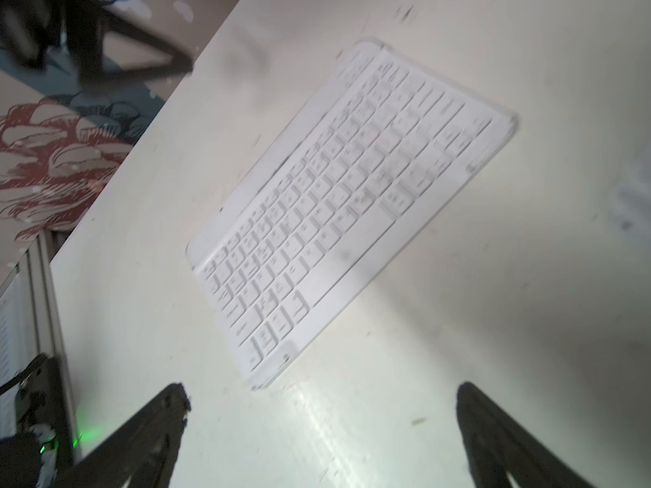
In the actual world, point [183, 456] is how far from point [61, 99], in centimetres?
43.3 cm
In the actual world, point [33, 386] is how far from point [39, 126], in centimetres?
30.6 cm
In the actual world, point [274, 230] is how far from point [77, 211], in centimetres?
42.4 cm
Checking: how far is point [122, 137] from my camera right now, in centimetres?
41.9 cm
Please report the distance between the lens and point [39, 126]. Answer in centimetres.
35.6 cm
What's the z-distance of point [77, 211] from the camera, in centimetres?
44.4 cm
